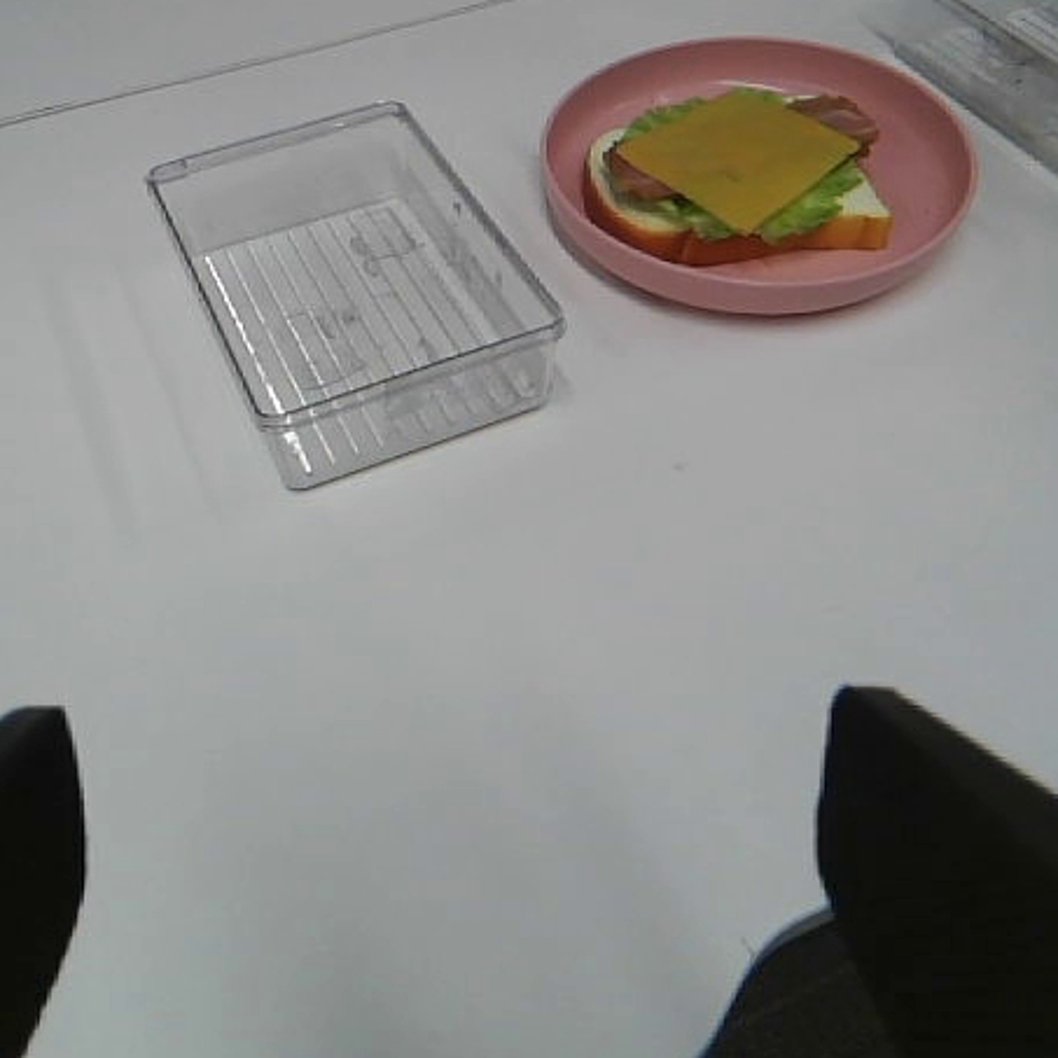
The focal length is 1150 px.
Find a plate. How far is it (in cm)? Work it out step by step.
Position in the image: (921, 164)
Edges: (545, 176), (975, 176)
Span in pixels = 975 - 545 = 430 px
Actual span ≈ 20.4 cm
Distance from the camera = focal length * actual span / span in pixels = 1150 * 20.4 / 430 = 54.6 cm
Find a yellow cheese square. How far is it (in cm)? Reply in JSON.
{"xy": [739, 152], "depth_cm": 55.9}
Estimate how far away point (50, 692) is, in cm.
41.7
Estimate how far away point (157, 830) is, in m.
0.38
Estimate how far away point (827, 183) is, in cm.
55.6
